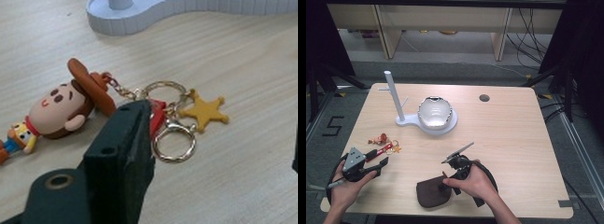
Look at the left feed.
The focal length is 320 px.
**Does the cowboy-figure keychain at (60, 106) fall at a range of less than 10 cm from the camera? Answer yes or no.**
No.

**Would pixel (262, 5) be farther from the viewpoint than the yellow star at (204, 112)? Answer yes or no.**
Yes.

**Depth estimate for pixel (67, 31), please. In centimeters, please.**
Roughly 27.2 cm.

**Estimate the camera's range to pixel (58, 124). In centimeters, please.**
Roughly 18.1 cm.

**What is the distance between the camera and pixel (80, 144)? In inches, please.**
Roughly 7.2 in.

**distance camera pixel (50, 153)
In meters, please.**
Roughly 0.183 m.

